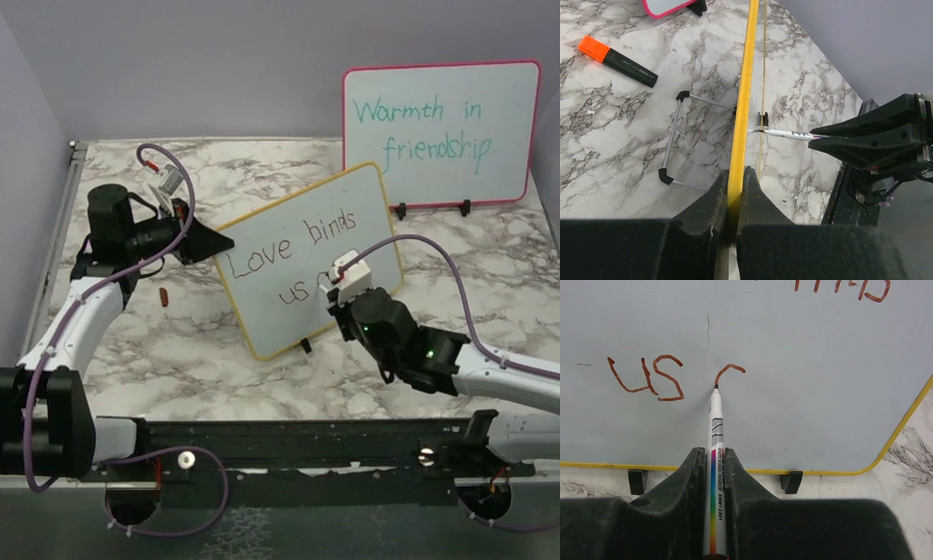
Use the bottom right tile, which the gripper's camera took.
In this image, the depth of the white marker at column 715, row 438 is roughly 15 centimetres.
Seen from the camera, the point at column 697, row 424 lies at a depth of 22 centimetres.
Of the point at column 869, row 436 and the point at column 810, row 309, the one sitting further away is the point at column 869, row 436.
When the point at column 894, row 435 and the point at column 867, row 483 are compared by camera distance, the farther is the point at column 867, row 483.
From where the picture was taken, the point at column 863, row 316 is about 18 centimetres away.
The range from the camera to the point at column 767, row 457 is 25 centimetres.
